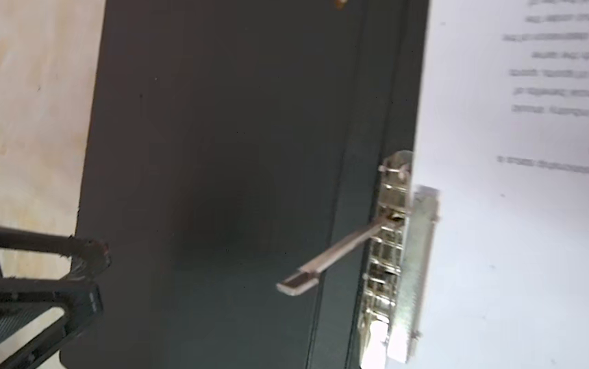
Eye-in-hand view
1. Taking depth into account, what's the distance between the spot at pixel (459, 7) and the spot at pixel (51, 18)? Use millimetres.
roughly 365 millimetres
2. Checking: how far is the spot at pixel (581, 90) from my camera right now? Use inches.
6.5 inches, roughly.
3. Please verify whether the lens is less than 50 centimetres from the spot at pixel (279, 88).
yes
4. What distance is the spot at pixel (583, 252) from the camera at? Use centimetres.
It's about 16.6 centimetres away.
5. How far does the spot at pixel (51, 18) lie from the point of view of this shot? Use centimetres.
Depth: 40.7 centimetres.
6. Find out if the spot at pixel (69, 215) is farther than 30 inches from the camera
no
